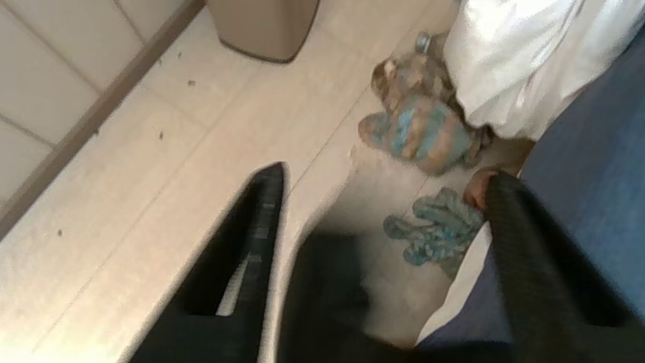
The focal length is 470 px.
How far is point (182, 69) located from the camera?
94.8cm

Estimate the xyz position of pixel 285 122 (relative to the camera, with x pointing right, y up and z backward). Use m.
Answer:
(-0.070, 0.114, -0.920)

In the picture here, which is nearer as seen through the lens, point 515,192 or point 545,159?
point 515,192

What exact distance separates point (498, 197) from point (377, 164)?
77.8cm

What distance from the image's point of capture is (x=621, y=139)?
0.35 metres

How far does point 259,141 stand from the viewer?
2.967ft

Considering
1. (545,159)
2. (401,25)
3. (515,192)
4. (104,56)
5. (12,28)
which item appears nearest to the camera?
(515,192)

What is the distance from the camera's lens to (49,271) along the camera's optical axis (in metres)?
0.82

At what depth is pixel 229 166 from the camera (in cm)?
88.6

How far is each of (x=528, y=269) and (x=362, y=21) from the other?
0.97m

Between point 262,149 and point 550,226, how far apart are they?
81.9 centimetres

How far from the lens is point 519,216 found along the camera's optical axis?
4.09 inches

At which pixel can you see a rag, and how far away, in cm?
(422, 127), 83.2 cm

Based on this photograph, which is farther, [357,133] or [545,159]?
[357,133]

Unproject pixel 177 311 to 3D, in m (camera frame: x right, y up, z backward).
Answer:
(-0.025, -0.022, -0.081)

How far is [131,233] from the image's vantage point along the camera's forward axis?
33.19 inches

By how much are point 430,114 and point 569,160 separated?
46.2 cm

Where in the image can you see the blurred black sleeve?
[325, 288]

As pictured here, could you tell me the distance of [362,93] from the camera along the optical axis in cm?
94.8
